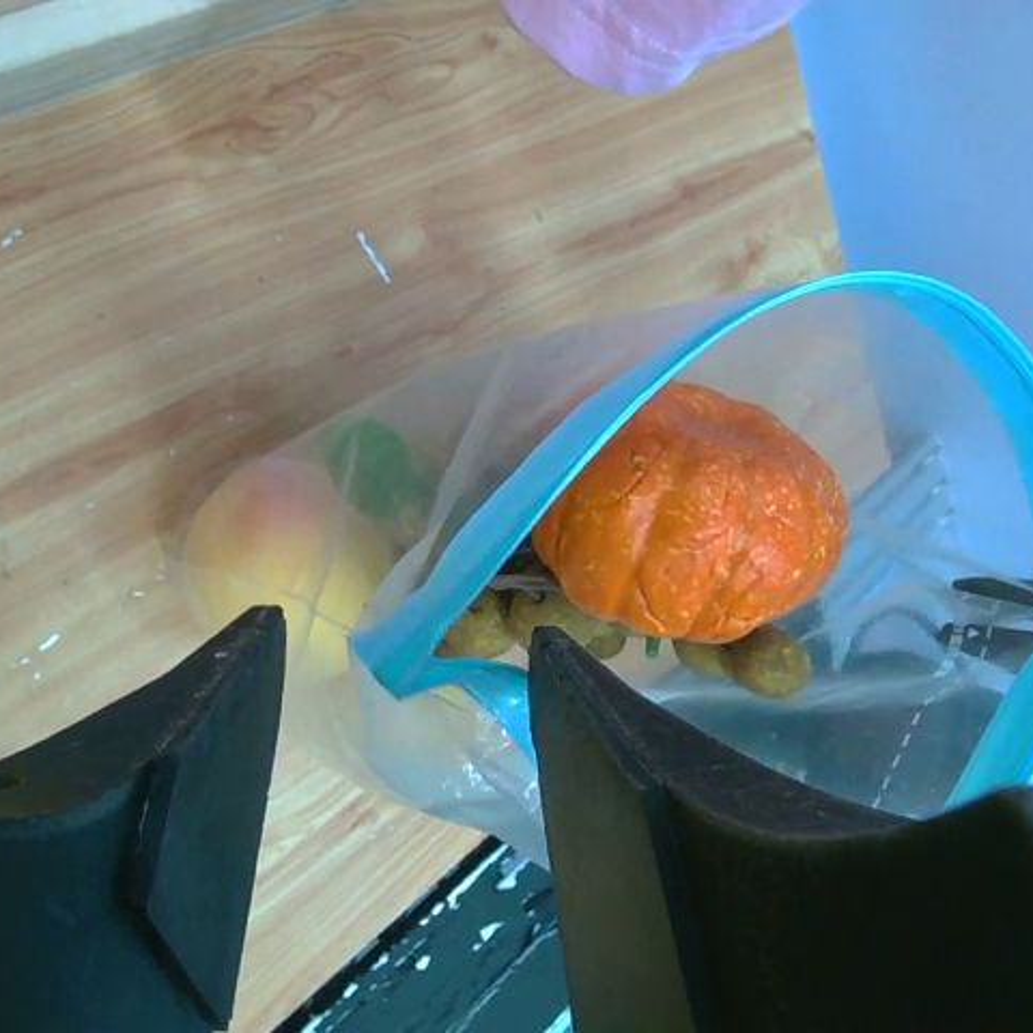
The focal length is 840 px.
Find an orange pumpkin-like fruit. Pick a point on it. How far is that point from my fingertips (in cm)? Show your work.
Where the fingertips would meet: pixel (402, 628), depth ≈ 14.9 cm
Orange pumpkin-like fruit: pixel (702, 528), depth ≈ 18.9 cm
Ahead = object depth − fingertip depth = 18.9 − 14.9 = 4.0 cm
Right of the fingertips ≈ 6.7 cm
Down from the fingertips ≈ -1.8 cm
Straight-line distance = √(ahead² + right² + down²) = √(4.0² + 6.7² + (-1.8)²) = 8.0 cm
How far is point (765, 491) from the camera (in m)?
0.190
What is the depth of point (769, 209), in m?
0.551
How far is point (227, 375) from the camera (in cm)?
35.6
